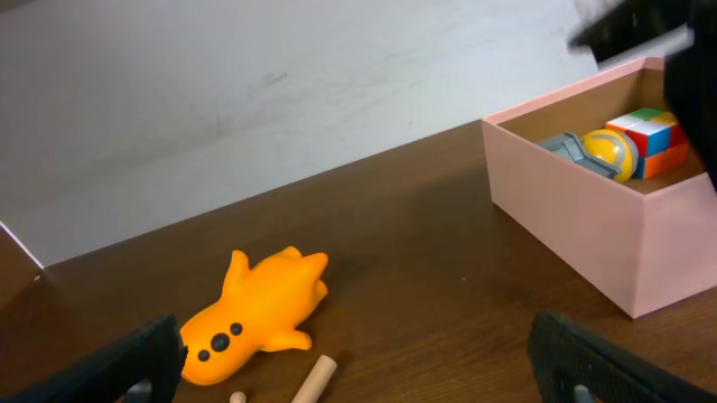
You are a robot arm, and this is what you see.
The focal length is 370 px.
**Question:** Tell me the distance between the camera and the yellow ball. [cm]
**Answer:** Approximately 34.2 centimetres.

**Question:** how far from the orange toy are the gripper tips right now
[cm]
**Answer:** Approximately 23.1 centimetres.

**Question:** For alignment with the yellow ball, what lateral step should the arm take (cm)?
**Answer:** Right by 23.7 centimetres.

